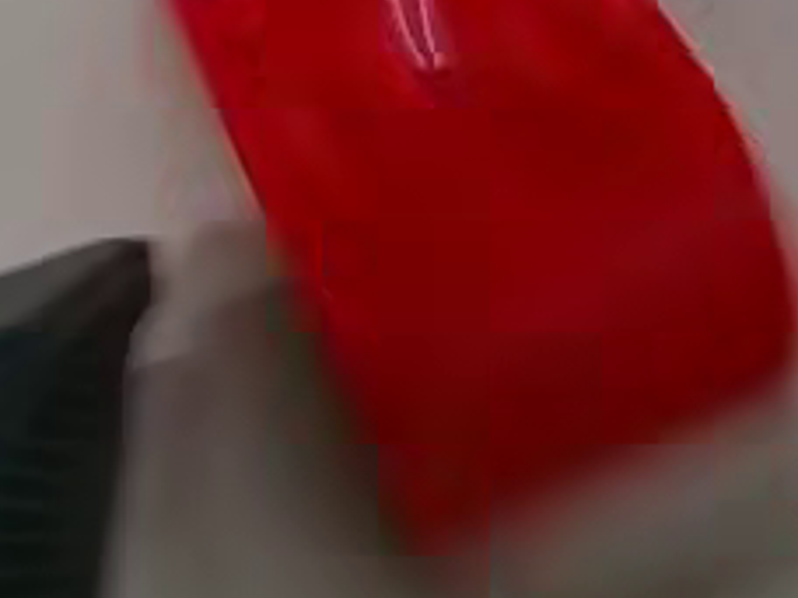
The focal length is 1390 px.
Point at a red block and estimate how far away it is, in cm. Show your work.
Location: (474, 187)
Endpoints: (269, 234), (687, 46)
Size in the image = sqrt((687 - 269)**2 + (234 - 46)**2) = 458 px
Real size ~ 3.1 cm
Distance from the camera = focal length * real size / size in the image = 1390 * 3.1 / 458 = 9.4 cm
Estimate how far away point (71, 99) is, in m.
0.116
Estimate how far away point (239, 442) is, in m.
0.099
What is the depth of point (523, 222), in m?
0.088
